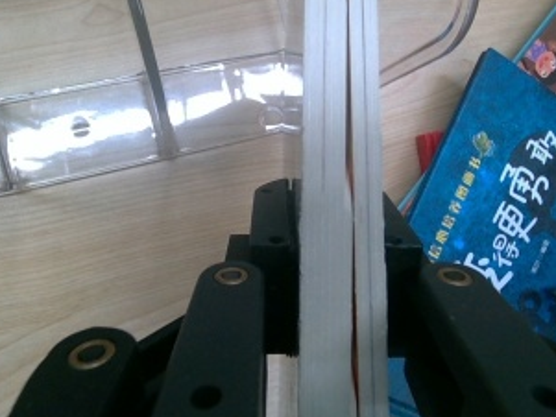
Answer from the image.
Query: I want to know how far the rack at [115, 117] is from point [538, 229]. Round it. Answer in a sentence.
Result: The Euclidean distance from the rack at [115, 117] to point [538, 229] measures 25 centimetres.
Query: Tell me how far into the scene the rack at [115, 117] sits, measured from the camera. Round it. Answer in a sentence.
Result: The rack at [115, 117] sits 21 centimetres from the camera.
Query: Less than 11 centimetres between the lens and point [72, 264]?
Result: No.
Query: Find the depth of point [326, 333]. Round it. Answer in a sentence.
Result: Point [326, 333] appears at a camera distance of 7 centimetres.
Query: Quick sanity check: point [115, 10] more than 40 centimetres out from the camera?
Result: No.
